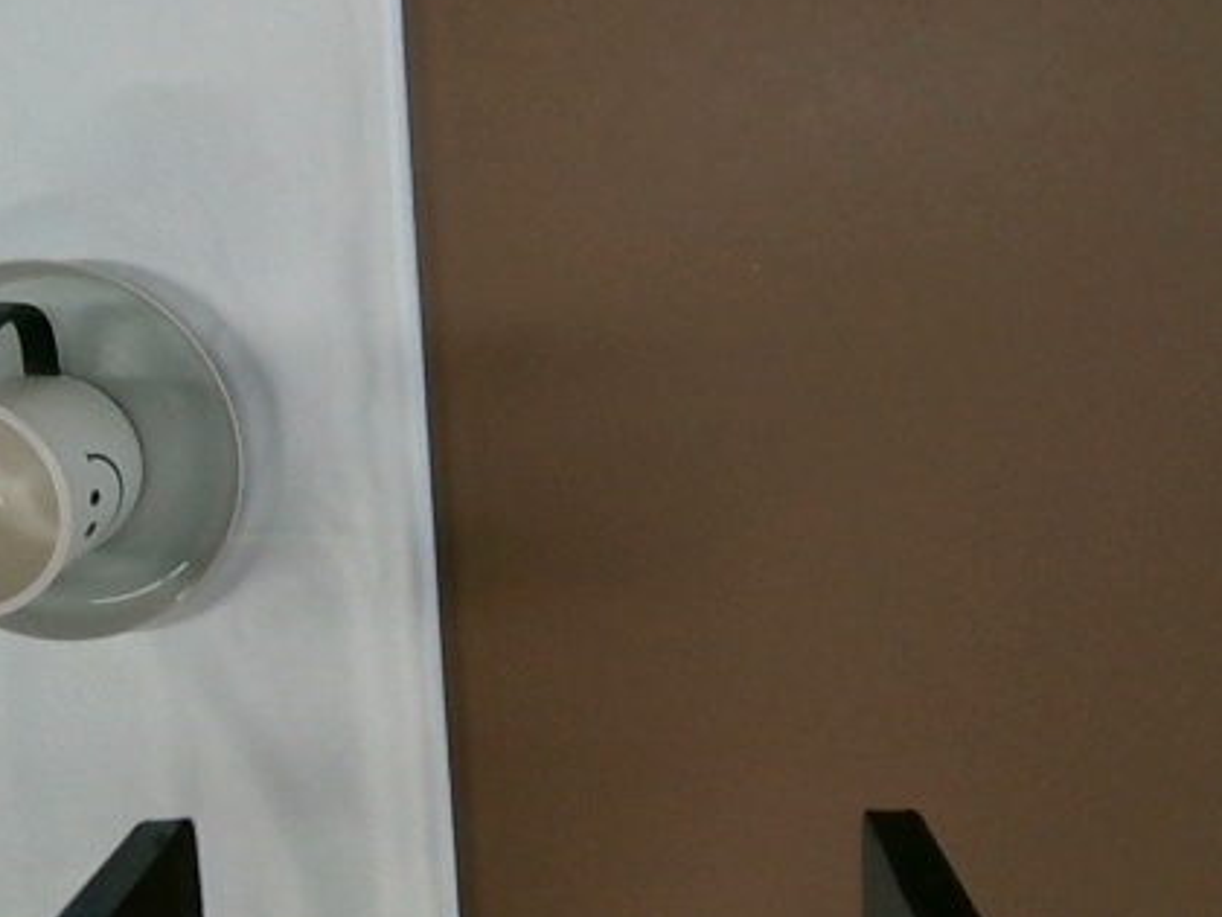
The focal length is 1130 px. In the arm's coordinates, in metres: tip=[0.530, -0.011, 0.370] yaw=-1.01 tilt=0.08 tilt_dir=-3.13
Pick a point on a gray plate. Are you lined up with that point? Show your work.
Gray plate: at (123, 344)
Going straight down, the gripper lands at: (610, 402)
Error right in the image ~ -0.227 m
Error up in the image ~ 0.030 m
Image right, in the arm's axes = (cos(yaw), sin(yaw)) = (cos(-1.01), sin(-1.01)) = (0.532, -0.847)
Image up, in the arm's axes = (-sin(yaw), cos(yaw)) = (0.847, 0.532)
Move = error right * image right + error up * image up = -0.227 * (0.532, -0.847) + 0.030 * (0.847, 0.532) = (-0.095, 0.208) m
New position = tip + move = (0.530, -0.011) + (-0.095, 0.208) = (0.435, 0.197) m
Length of the move = sqrt((-0.095)**2 + 0.208**2) = 0.229 m
Lined up (within 0.02 m)? 0.229 >= 0.02, so no
